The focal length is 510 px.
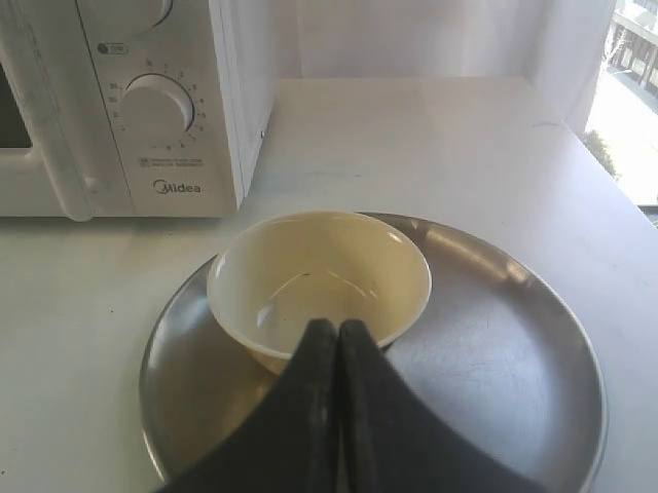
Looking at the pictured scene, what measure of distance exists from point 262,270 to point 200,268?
5.9 cm

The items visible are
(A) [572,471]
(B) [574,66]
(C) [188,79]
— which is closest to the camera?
(A) [572,471]

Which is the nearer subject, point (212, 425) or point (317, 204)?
point (212, 425)

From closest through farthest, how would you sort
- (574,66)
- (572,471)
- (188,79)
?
1. (572,471)
2. (188,79)
3. (574,66)

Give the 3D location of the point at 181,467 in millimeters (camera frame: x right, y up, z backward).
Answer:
(-69, -115, -243)

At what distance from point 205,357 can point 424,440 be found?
0.814ft

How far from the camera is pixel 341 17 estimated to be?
69.5 centimetres

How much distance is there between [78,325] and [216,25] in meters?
0.214

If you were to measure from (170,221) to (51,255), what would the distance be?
9.0 cm

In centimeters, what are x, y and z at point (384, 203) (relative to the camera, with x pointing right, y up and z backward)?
(5.1, 2.0, -45.6)

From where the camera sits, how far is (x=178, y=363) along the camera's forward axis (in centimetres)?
29.6

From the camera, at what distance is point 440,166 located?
1.694ft

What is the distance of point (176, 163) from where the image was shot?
0.380 metres

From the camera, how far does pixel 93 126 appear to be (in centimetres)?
35.6

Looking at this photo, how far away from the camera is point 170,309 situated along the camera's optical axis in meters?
0.328

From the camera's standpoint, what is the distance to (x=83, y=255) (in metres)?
0.390

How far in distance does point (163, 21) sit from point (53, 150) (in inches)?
4.95

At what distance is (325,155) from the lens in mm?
532

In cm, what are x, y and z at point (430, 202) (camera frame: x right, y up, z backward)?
(9.3, 2.1, -45.7)

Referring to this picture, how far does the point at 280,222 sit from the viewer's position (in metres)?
0.335

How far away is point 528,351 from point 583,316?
0.062m

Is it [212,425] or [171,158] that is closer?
[212,425]

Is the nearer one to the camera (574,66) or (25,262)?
(25,262)
